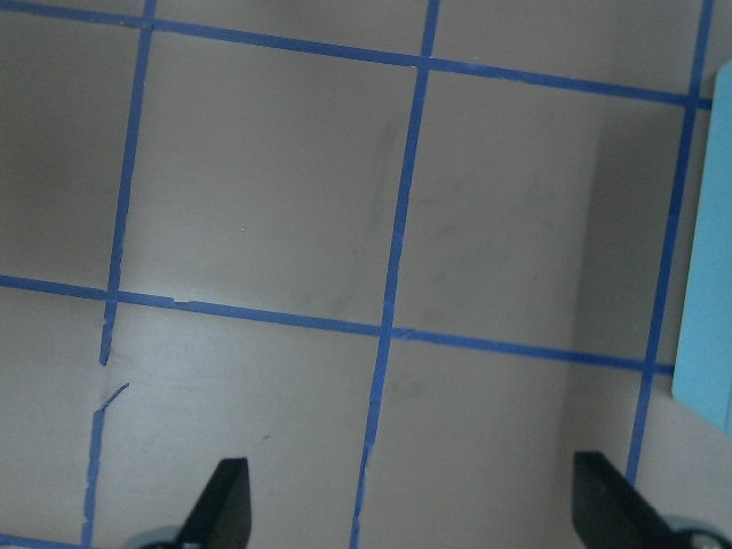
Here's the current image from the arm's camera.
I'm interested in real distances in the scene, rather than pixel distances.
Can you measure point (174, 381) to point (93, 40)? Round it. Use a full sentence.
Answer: The distance separating point (174, 381) and point (93, 40) is roughly 0.31 m.
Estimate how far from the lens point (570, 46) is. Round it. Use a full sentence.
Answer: Looking through the camera, point (570, 46) is about 0.46 m away.
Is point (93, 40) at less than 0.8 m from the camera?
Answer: Yes.
